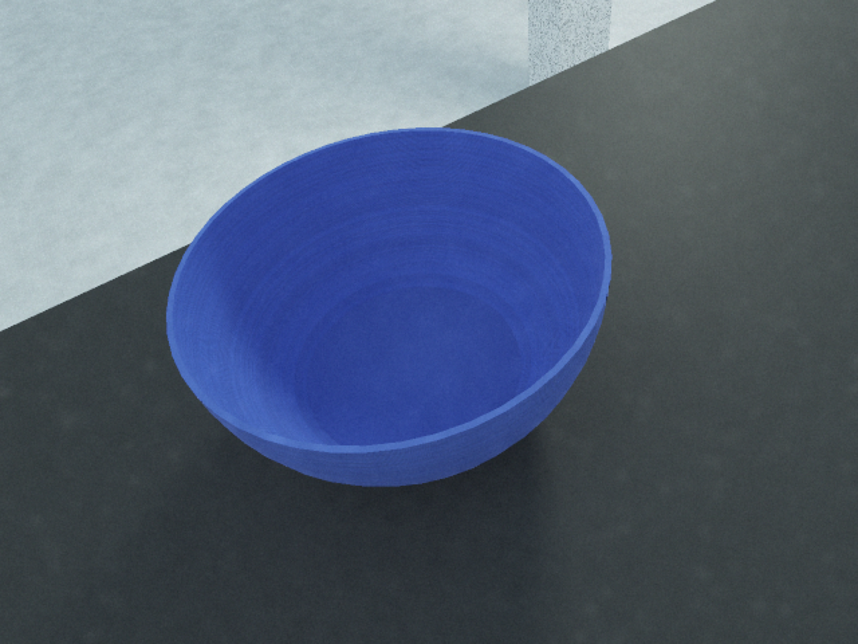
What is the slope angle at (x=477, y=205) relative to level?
67°.
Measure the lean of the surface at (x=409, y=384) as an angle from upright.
90°.
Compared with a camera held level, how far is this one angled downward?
49°.
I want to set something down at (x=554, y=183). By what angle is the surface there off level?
87°.
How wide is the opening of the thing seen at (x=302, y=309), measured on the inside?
159 mm.
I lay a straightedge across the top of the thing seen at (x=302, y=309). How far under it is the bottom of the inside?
70 mm.
